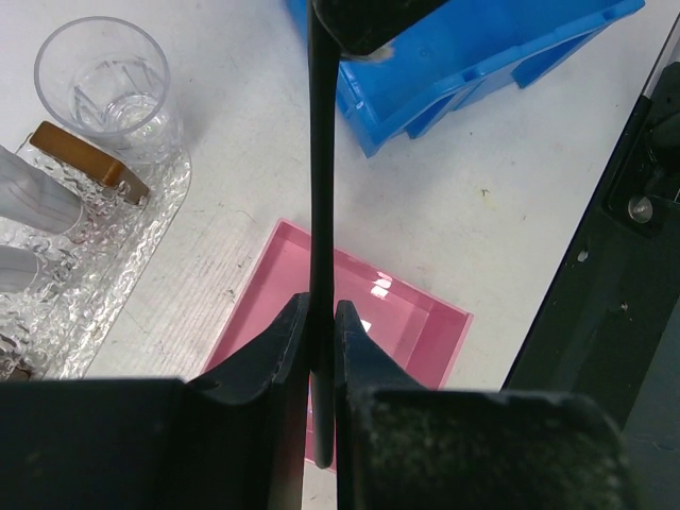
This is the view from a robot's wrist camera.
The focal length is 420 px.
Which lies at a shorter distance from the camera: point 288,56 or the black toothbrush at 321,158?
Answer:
the black toothbrush at 321,158
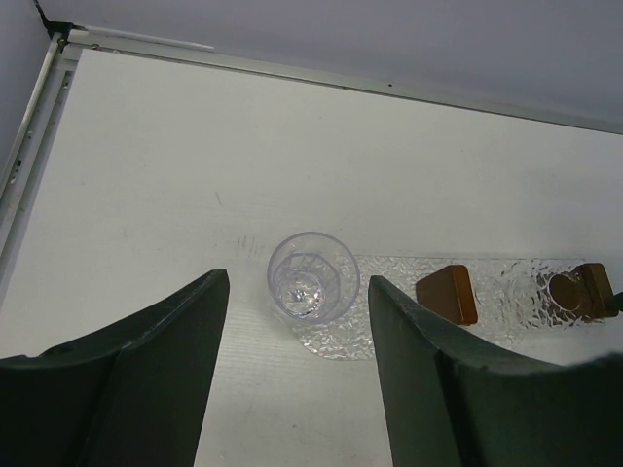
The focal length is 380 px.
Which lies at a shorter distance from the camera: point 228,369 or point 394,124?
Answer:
point 228,369
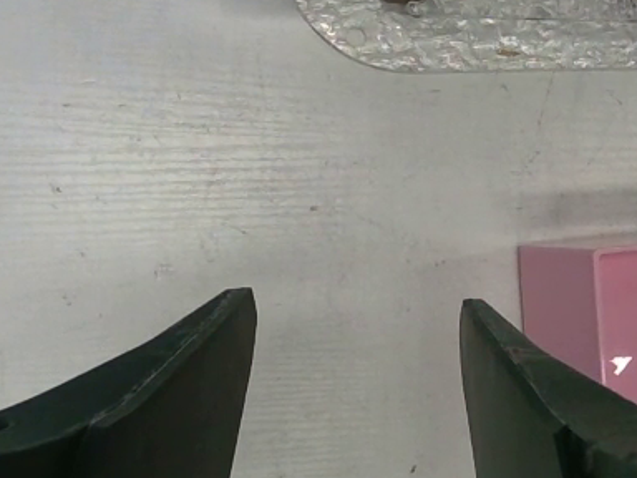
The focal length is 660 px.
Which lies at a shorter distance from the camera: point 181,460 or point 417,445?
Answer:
point 181,460
